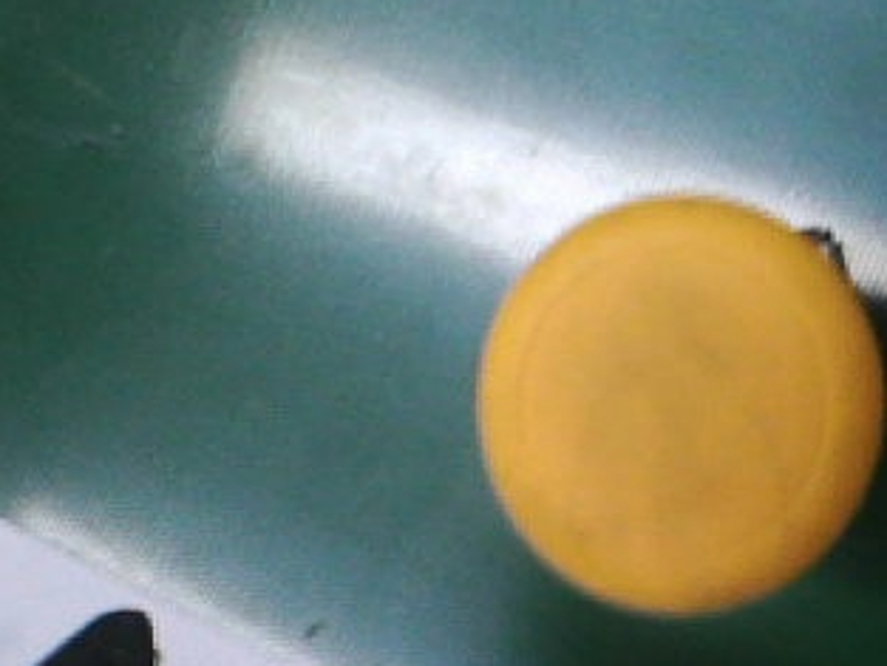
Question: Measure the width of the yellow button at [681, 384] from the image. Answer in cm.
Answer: About 3.7 centimetres across.

